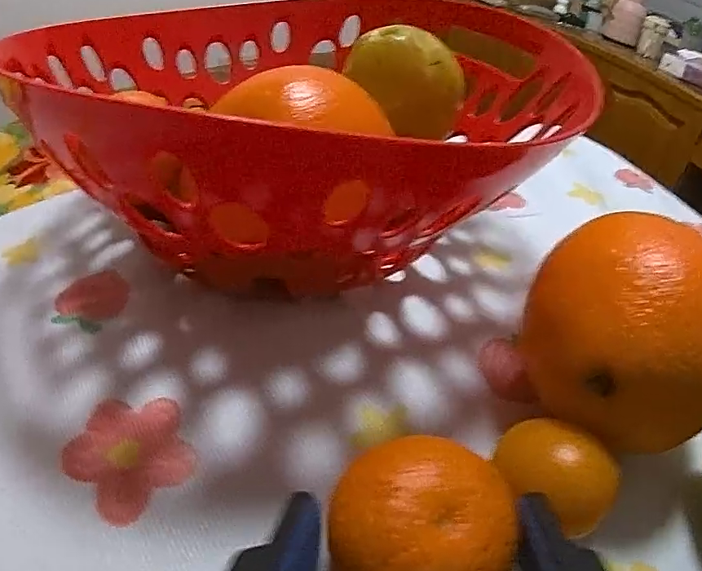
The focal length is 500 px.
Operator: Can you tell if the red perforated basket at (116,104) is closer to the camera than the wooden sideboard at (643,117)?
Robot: yes
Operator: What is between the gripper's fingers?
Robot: An orange citrus fruit
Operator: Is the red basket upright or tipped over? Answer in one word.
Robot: Upright
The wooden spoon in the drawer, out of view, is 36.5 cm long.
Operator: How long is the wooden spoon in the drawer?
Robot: 36.5 cm
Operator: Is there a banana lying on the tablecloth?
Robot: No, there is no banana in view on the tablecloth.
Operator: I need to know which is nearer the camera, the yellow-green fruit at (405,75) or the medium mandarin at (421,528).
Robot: the medium mandarin
